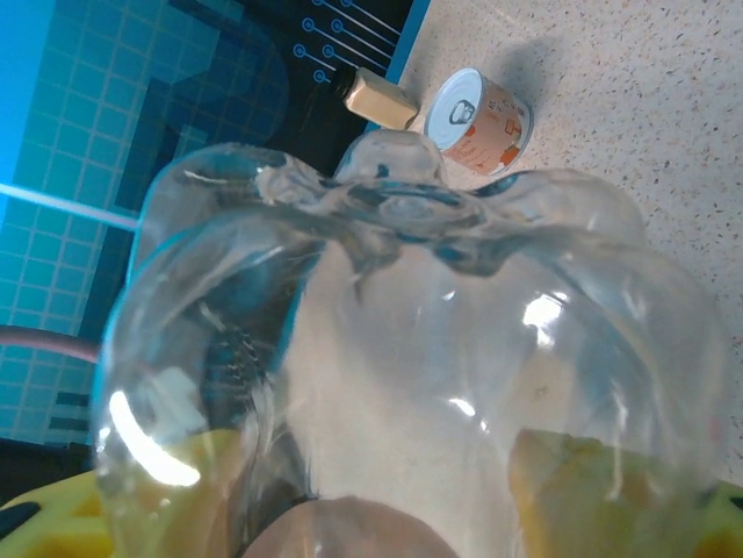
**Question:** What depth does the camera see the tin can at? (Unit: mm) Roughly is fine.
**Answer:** The tin can sits about 368 millimetres away.

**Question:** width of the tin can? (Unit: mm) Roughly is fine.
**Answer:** 95 millimetres

